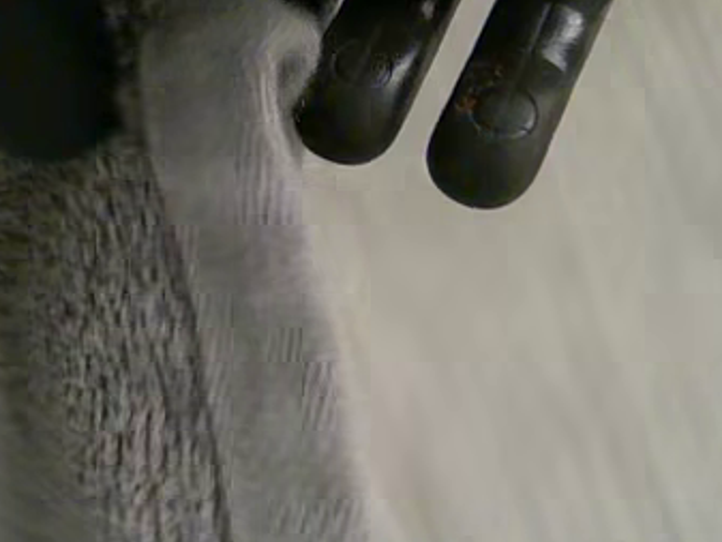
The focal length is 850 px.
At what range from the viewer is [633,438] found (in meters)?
0.580

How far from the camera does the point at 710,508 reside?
56.8 centimetres

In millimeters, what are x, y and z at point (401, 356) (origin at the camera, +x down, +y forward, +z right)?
(59, 610, 26)

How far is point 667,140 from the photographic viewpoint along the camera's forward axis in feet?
1.971

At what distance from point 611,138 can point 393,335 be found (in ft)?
0.665

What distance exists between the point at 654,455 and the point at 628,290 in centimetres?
10.4

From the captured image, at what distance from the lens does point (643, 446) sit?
57.8 centimetres

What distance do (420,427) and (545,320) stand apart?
11.1 cm

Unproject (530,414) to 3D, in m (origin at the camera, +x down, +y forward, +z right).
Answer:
(0.093, 0.591, 0.109)

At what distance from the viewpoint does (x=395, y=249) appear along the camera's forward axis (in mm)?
621

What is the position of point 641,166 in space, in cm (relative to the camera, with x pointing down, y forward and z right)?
(-7.2, 60.1, 18.7)

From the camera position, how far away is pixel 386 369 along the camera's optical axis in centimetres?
61.0

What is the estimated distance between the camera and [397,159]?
630 millimetres

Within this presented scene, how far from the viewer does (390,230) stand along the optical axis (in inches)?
24.55

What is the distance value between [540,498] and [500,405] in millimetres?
61

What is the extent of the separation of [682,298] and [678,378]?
51 mm

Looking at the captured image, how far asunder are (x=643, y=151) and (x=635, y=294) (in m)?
0.098

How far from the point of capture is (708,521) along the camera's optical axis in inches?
22.34
